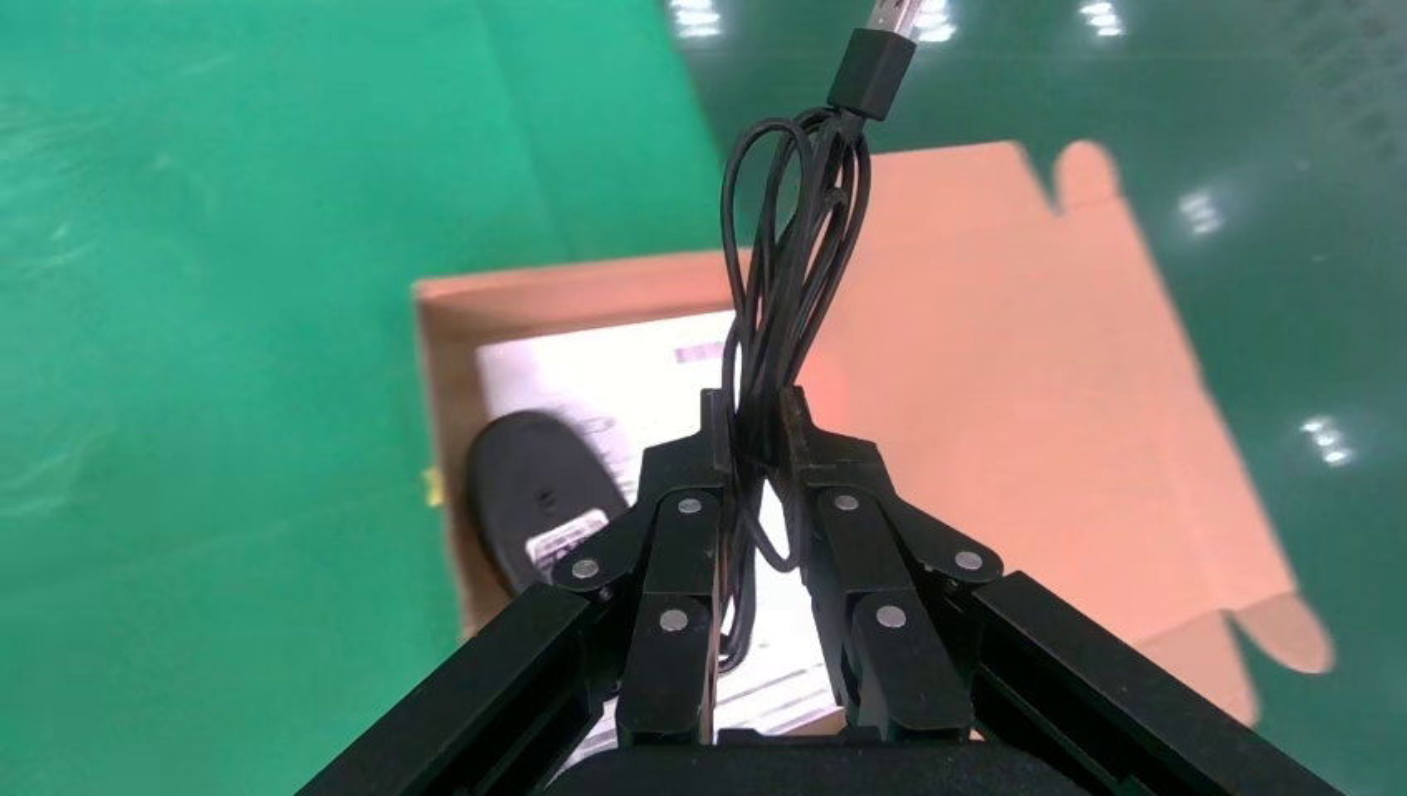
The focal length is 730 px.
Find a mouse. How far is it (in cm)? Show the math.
Pixel: (531, 490)
Edge pixels: (477, 524), (599, 457)
Span in pixels = sqrt((599 - 477)^2 + (524 - 457)^2) = 139 px
Actual span ≈ 5.9 cm
Distance = focal length * actual span / span in pixels = 730 * 5.9 / 139 = 31.0 cm
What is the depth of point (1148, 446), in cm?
39.6
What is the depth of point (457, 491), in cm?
30.0
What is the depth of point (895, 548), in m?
0.102
